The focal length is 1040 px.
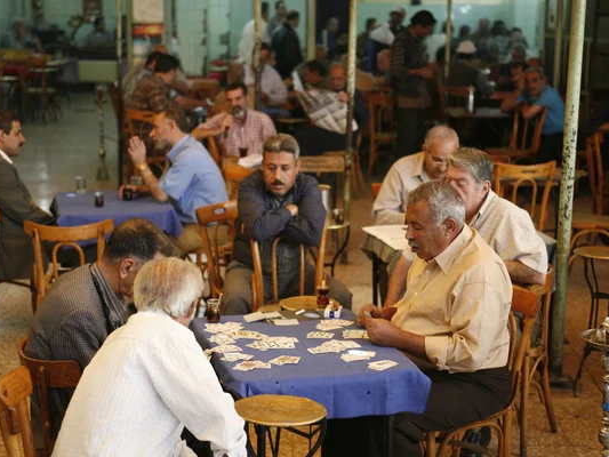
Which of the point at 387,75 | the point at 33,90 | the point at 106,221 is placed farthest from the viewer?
the point at 33,90

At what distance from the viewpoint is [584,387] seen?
5248mm

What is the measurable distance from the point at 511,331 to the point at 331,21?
1089cm

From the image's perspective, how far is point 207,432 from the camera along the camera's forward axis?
2805 millimetres

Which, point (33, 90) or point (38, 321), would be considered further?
point (33, 90)

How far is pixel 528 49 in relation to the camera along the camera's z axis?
45.0 ft

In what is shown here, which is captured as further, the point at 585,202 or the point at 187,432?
the point at 585,202

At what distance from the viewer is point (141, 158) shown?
6206 mm

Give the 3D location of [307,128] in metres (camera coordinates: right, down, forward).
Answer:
(0.03, -0.96, 10.00)

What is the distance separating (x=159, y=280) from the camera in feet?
9.44

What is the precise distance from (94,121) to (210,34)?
328 centimetres

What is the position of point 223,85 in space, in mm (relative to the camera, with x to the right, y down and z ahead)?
(-1097, -1939, 14125)

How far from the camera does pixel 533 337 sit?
4.56 m

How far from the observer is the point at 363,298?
6771 millimetres

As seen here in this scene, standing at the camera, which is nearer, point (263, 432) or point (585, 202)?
point (263, 432)

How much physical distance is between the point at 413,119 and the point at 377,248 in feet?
21.5

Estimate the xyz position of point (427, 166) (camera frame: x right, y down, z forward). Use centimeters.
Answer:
(66, -33, 559)

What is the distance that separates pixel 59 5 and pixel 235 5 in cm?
373

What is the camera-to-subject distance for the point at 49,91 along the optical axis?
643 inches

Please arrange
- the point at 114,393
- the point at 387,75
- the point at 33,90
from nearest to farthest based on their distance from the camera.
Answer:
1. the point at 114,393
2. the point at 387,75
3. the point at 33,90

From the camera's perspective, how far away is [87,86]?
17.5m

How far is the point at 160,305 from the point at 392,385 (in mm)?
892

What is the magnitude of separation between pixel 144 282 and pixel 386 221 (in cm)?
297
